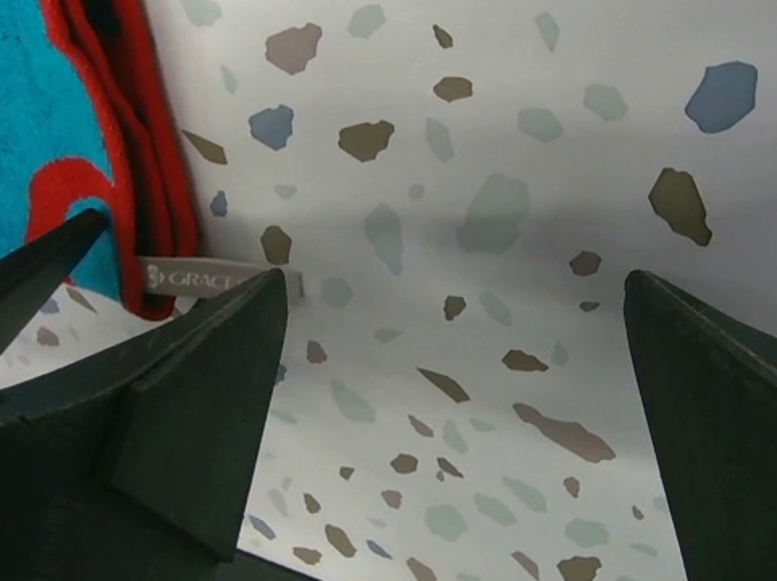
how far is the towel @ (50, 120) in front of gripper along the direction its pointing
~0.073 m
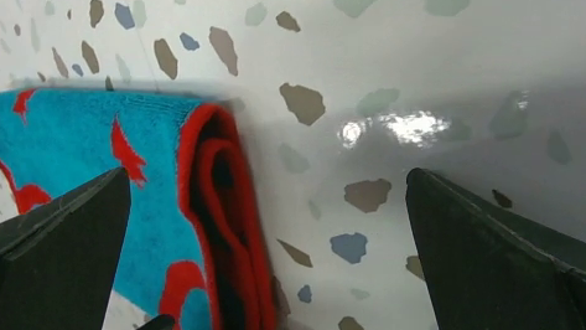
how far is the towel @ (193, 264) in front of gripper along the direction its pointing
~0.012 m
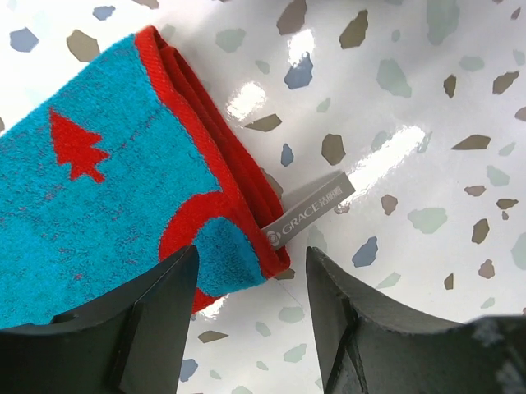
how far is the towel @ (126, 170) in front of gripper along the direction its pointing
~0.040 m
